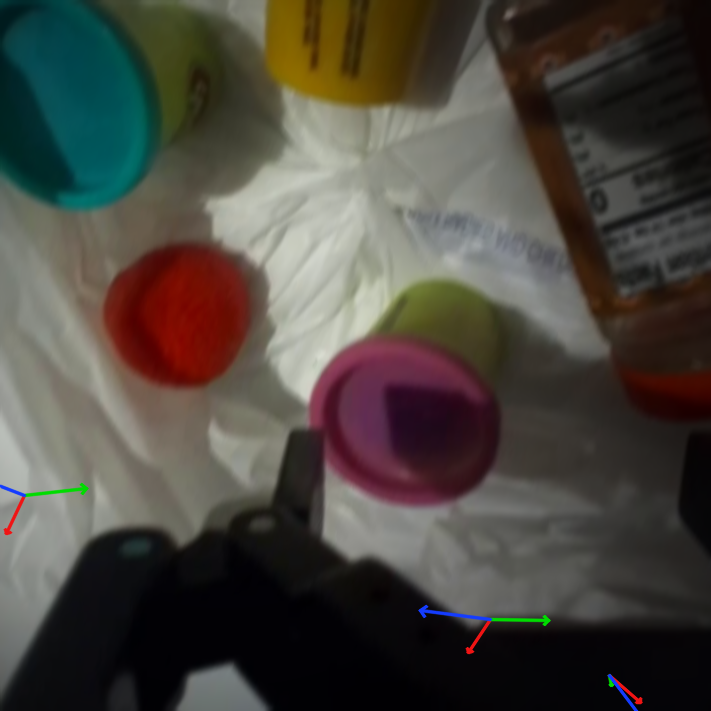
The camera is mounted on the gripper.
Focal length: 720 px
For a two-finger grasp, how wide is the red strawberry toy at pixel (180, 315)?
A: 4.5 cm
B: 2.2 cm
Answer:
A: 4.5 cm
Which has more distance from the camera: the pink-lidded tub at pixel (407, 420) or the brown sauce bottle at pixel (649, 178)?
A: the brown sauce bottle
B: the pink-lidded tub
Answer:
B: the pink-lidded tub
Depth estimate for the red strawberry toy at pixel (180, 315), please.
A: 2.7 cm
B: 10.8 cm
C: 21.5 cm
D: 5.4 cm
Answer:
C: 21.5 cm
